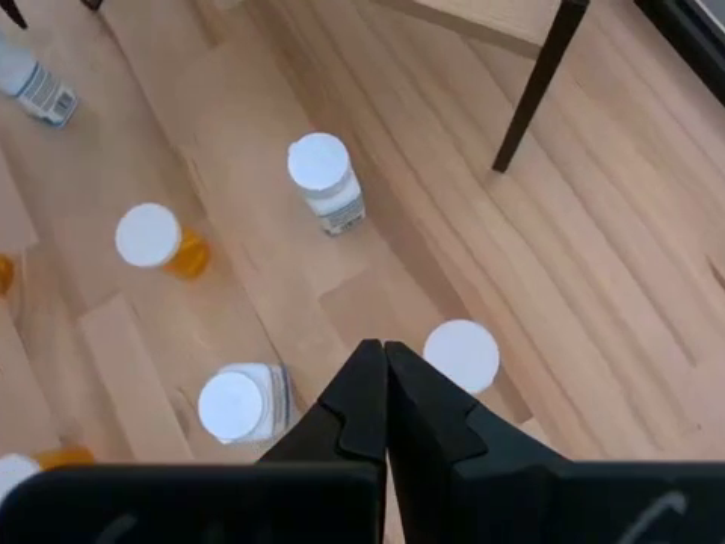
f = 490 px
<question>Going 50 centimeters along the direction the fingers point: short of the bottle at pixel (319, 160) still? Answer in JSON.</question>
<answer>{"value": false}</answer>
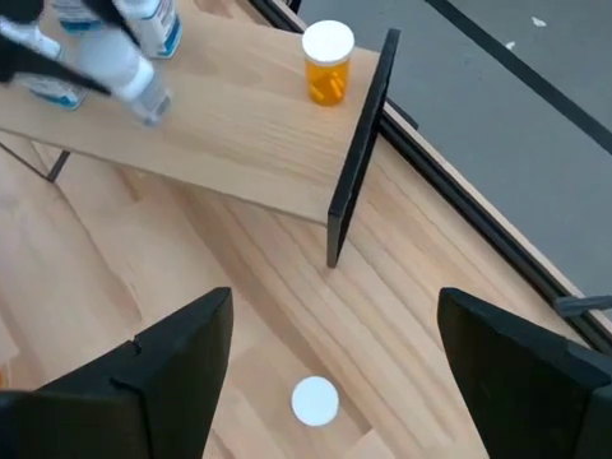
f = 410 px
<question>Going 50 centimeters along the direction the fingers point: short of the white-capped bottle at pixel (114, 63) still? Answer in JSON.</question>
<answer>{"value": false}</answer>
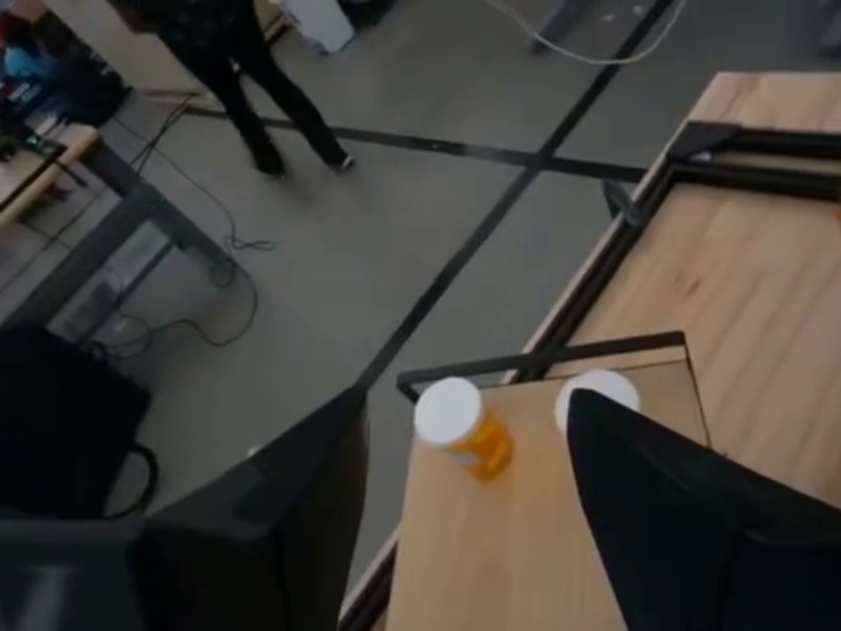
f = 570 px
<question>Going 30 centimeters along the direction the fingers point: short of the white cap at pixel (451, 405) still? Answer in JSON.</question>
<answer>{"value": false}</answer>
